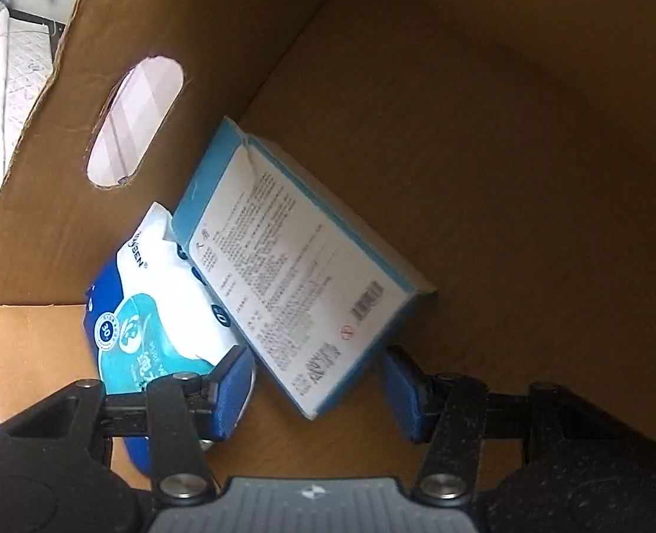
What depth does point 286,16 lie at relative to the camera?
0.610 ft

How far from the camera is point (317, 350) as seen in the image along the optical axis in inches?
6.05

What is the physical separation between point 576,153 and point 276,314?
11.9 cm

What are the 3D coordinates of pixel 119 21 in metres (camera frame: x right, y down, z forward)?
(-0.085, -0.101, 0.148)

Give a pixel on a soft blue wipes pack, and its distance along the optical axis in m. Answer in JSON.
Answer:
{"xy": [153, 306], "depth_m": 0.183}

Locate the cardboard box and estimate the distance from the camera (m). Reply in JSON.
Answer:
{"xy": [513, 141], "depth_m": 0.131}

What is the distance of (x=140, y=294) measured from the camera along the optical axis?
0.19m

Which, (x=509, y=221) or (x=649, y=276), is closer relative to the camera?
(x=649, y=276)

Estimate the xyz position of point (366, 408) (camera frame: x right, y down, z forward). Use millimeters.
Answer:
(15, 53, 160)

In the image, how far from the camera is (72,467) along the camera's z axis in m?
0.06

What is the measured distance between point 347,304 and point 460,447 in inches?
3.26

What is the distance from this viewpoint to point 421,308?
146mm

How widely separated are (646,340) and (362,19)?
161 mm

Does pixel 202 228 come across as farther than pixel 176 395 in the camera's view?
Yes

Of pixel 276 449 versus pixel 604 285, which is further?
pixel 276 449

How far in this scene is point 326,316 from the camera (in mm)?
152

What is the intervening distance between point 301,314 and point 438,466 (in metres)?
0.10

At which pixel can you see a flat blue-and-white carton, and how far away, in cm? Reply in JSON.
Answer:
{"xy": [300, 270], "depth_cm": 15.9}

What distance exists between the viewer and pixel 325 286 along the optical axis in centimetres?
15.3

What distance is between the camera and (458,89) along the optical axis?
14.2cm
